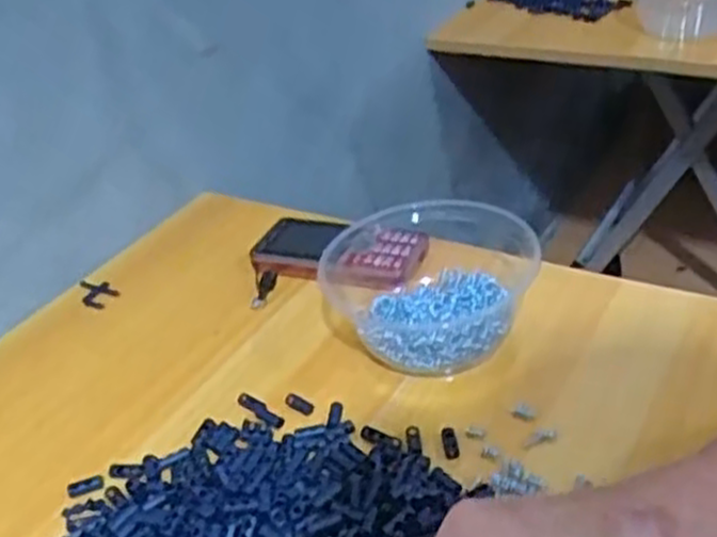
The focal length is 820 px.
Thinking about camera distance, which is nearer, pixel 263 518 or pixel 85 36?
pixel 263 518

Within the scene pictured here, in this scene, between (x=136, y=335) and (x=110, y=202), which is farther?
(x=110, y=202)

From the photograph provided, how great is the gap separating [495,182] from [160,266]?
2.258 ft

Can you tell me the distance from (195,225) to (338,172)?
0.253m

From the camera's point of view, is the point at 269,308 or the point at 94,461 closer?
the point at 94,461

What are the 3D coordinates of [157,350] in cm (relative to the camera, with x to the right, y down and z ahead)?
(-13.9, 5.7, 58.2)

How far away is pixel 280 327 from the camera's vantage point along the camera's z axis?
57.6cm

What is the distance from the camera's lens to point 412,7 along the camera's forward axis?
1555 millimetres

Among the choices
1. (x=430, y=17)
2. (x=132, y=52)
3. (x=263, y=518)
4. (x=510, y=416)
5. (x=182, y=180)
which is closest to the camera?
(x=263, y=518)

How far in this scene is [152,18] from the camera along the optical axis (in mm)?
665

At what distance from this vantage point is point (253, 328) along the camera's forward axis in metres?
0.577

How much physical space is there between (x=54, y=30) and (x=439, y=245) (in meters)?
0.319

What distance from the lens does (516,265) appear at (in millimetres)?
588

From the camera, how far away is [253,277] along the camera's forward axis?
62.7cm

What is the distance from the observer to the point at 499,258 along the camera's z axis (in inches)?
23.65

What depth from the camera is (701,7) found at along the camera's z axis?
34.73 inches

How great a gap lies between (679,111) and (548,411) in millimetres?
875

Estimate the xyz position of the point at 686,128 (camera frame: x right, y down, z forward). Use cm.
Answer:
(50.7, -21.8, 122.6)

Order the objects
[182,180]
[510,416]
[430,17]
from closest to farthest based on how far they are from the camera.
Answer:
[510,416] → [182,180] → [430,17]

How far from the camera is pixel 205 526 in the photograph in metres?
0.419

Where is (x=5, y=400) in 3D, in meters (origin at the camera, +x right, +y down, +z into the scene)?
(-0.229, 0.086, 0.553)

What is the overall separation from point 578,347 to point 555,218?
3.535 feet

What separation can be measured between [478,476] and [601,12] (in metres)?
0.784
